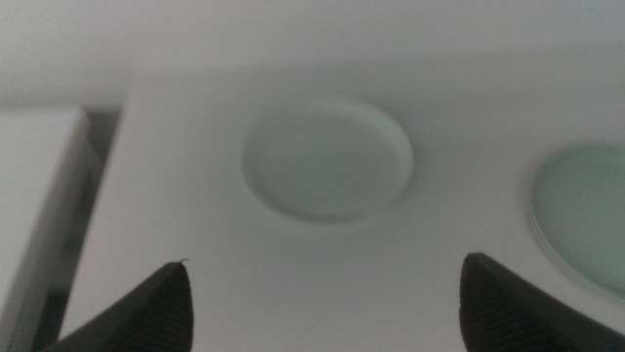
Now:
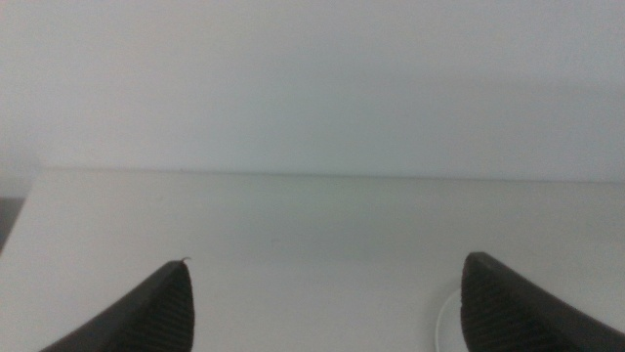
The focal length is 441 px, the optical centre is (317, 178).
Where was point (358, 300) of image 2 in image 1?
[451, 164]
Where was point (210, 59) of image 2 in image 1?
out of view
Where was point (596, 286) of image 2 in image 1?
out of view
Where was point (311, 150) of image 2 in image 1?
[391, 19]
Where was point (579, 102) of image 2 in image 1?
out of view
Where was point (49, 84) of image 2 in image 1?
out of view
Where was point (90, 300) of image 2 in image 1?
[198, 176]
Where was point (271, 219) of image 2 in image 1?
[355, 95]
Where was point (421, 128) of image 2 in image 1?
out of view
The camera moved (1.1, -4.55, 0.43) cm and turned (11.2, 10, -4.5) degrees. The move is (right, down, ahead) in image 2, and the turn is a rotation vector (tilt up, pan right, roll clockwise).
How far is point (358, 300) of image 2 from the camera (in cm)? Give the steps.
Same point in image 1: (451, 164)
Lens distortion: small
With the camera's turn undone = (451, 164) rotated by (-11.2, -10, 4.5) degrees = (369, 257)
Parallax in y = 257 - 300 = -43 px
Pixels from centre = 257 - 178 = 79 px
Depth = (focal length * move down - pixels from centre * move ahead) / parallax = (441 * (-4.55) - 79 * 0.43) / (-43) = (-2006.55 - 33.97) / (-43) = -2040.52 / (-43) = 47.5 cm
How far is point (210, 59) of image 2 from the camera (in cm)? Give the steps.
Same point in image 1: out of view, so can't triangulate
Estimated depth ≈ 49.1 cm
